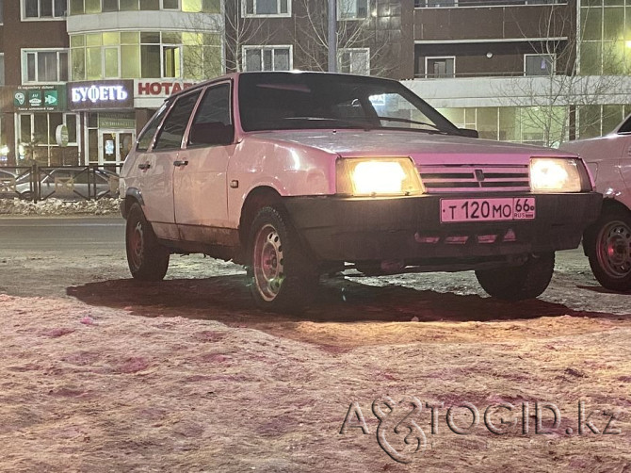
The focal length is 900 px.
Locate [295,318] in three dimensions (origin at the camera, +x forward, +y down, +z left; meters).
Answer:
(5.78, 0.53, 0.13)

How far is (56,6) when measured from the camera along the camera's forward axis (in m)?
46.1

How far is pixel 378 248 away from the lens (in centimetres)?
527

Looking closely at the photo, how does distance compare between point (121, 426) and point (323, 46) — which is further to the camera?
point (323, 46)

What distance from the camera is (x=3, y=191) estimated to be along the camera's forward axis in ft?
88.7

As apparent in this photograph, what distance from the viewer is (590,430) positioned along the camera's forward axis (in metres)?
3.21

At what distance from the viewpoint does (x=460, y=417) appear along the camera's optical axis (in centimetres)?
336

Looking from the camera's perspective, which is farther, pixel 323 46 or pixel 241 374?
pixel 323 46

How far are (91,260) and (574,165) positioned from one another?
6.06m

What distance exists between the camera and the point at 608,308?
6.46 metres

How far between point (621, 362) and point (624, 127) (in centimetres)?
334

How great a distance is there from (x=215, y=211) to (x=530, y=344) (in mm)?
2697

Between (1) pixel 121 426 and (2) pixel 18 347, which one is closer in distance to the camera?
(1) pixel 121 426

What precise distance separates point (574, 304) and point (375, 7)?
38172mm

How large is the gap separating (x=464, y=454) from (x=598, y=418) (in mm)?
672

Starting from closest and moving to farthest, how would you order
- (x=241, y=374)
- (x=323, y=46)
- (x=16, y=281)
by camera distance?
1. (x=241, y=374)
2. (x=16, y=281)
3. (x=323, y=46)

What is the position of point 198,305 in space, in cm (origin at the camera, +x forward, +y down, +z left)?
(664, 51, 86)

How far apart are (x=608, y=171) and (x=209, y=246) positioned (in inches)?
124

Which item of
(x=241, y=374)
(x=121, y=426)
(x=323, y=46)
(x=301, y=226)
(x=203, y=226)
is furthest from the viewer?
(x=323, y=46)

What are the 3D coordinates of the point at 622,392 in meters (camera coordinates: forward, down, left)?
(3.68, 0.64, -1.25)

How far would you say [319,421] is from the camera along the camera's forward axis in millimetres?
3336

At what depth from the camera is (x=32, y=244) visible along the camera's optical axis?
12625 mm

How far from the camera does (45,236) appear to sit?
14.4 meters
